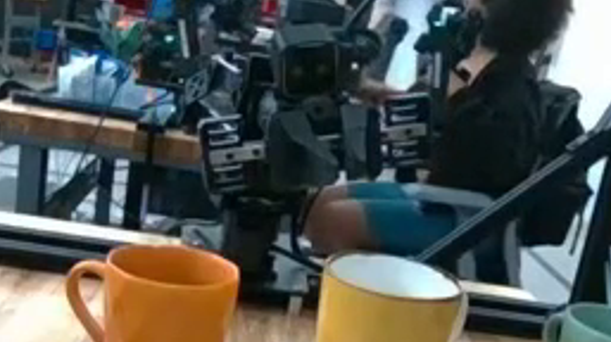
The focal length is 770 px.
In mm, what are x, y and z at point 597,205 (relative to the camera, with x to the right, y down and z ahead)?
(303, 35, 779)

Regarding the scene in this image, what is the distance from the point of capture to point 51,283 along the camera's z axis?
73.1 centimetres

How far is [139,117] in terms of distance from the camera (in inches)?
76.49

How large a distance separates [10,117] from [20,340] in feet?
4.350

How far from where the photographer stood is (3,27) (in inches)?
197.69

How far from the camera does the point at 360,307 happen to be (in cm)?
47.3

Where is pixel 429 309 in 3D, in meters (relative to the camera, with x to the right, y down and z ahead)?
(0.077, 0.087, 0.470)

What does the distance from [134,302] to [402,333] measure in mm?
170

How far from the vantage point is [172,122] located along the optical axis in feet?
6.327

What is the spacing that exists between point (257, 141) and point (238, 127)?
0.79 inches

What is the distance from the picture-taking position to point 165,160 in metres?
1.887

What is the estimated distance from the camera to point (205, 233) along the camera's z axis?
0.879 metres

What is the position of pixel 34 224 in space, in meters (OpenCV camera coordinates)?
(-0.292, 0.060, 0.853)

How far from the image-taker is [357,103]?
0.596m

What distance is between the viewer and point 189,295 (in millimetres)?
485

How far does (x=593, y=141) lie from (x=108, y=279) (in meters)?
0.498
